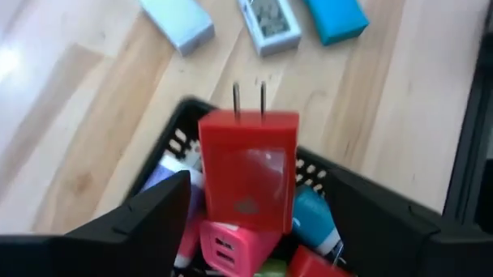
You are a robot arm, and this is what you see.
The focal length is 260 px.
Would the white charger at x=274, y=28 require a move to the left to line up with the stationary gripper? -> Yes
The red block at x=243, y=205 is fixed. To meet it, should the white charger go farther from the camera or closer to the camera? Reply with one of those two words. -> closer
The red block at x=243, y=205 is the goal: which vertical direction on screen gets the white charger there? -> down
